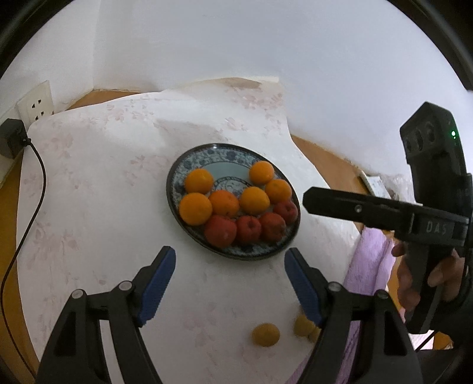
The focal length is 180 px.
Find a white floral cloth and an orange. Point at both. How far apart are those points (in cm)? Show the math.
White floral cloth: at (105, 219), depth ≈ 16.6 cm
Orange: at (194, 206), depth ≈ 16.8 cm
Gap in the image plane ≈ 10.4 cm
Depth gap = 16.8 − 16.6 = 0.2 cm
Distance = √(gap in the image plane² + depth gap²) = √(10.4² + 0.2²) = 10.4 cm
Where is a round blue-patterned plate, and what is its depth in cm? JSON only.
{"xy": [229, 163], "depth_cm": 26.7}
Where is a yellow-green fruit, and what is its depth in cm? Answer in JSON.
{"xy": [265, 335], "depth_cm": 13.3}
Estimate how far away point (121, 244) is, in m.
0.159
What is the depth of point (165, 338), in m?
0.122
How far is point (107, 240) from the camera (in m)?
0.154
